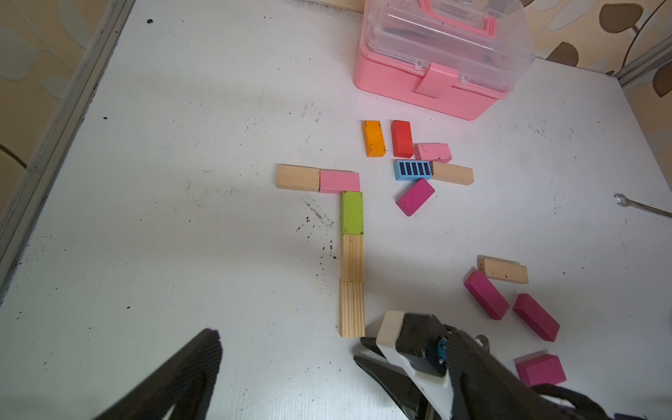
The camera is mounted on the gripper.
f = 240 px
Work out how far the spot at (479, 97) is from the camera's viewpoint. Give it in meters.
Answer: ~0.393 meters
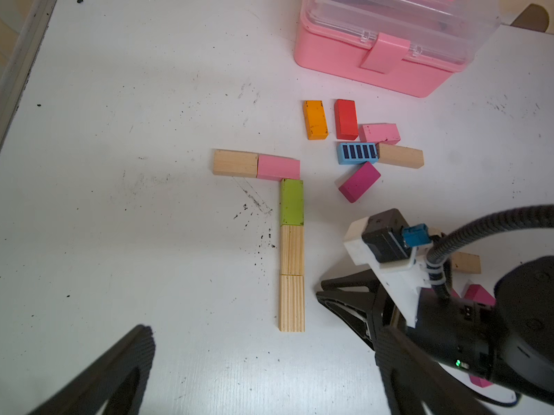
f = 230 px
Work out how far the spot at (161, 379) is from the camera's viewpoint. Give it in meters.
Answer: ~0.244 meters
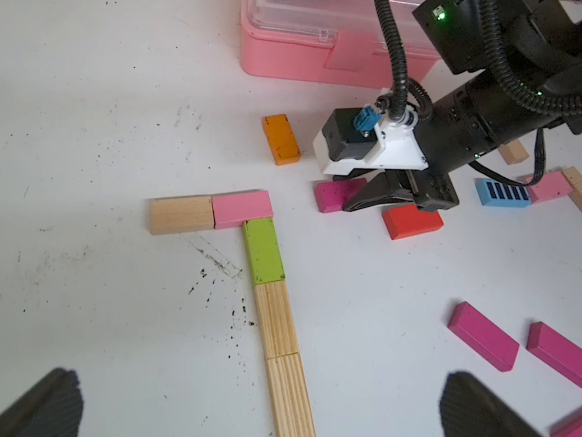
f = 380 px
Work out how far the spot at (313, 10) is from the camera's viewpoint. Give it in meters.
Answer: ~0.392 meters
